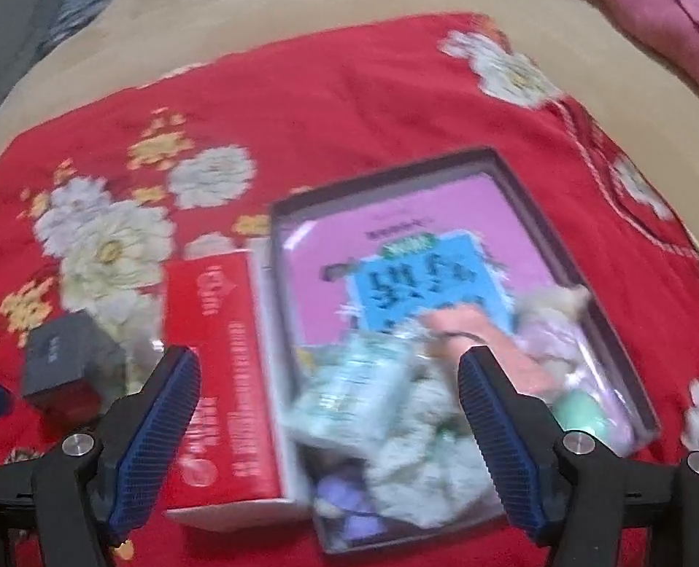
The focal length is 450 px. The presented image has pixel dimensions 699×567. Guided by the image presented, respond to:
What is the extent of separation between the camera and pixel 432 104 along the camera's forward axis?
19.02 inches

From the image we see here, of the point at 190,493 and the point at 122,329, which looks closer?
the point at 190,493

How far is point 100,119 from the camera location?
60.9cm

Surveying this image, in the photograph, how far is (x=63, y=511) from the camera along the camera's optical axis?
5.9cm

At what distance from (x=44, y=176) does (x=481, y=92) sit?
0.64m

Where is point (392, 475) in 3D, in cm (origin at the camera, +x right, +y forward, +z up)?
(2.4, 23.5, -10.7)

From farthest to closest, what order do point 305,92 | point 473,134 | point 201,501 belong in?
point 305,92 > point 473,134 > point 201,501

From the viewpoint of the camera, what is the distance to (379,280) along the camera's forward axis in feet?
1.24

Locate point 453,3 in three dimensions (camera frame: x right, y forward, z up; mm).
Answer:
(194, 683, 498)

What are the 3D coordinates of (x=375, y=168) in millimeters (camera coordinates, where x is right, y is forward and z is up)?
(27, 457, 119)

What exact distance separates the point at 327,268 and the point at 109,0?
4.928 feet

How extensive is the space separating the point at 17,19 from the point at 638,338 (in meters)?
1.65

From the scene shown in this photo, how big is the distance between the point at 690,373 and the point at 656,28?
53.9 cm

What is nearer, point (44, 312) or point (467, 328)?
point (467, 328)

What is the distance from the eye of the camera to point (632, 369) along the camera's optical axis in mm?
261

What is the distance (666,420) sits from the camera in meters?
0.26

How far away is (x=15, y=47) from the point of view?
93.6cm

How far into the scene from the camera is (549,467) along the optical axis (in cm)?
7.4

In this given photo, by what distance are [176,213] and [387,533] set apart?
0.39 metres

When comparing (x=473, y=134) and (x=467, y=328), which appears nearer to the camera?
(x=467, y=328)

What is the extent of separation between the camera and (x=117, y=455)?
0.07 metres

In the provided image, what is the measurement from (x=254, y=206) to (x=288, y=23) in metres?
0.48

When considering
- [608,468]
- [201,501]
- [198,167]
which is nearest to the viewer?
[608,468]
